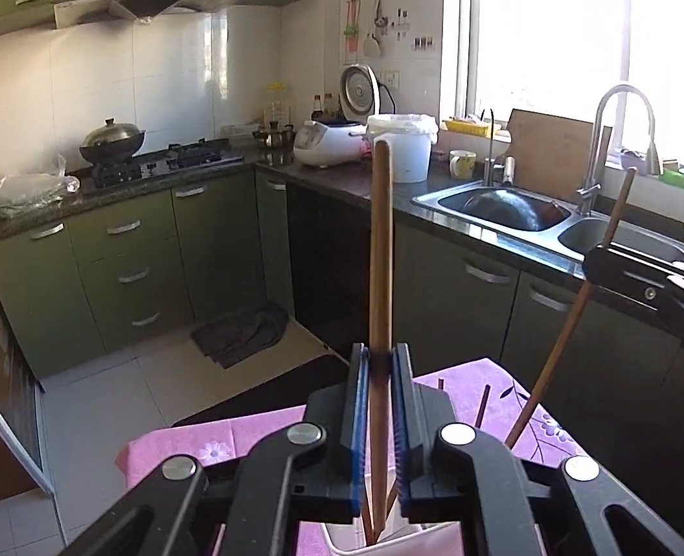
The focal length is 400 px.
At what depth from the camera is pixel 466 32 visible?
138.7 cm

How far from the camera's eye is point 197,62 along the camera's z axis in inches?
72.08

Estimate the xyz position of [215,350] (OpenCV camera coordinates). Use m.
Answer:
(-0.596, 0.340, 1.787)

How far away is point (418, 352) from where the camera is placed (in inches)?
47.84

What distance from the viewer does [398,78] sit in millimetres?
1602

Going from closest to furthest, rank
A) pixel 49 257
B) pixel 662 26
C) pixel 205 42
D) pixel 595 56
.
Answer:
pixel 662 26 → pixel 595 56 → pixel 49 257 → pixel 205 42

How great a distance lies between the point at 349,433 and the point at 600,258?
0.139m

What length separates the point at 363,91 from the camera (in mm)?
1518

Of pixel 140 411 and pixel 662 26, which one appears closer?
pixel 662 26

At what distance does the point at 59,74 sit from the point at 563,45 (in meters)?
2.224

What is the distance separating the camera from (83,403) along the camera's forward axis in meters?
1.413

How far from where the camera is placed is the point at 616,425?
0.699 metres

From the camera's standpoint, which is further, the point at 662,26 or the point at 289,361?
the point at 289,361

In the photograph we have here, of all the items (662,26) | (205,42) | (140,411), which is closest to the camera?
(662,26)

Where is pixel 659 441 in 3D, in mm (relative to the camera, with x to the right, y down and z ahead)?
(677, 371, 606)

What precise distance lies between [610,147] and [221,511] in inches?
54.70

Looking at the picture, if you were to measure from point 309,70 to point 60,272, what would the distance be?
1577 mm

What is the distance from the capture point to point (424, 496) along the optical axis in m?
0.069

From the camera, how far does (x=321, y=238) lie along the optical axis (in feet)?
4.732

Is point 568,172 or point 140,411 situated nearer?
point 568,172

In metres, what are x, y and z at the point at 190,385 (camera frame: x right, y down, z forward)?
(-0.652, 0.462, 1.581)

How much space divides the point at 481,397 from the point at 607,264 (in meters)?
0.452

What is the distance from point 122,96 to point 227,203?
84.8 cm
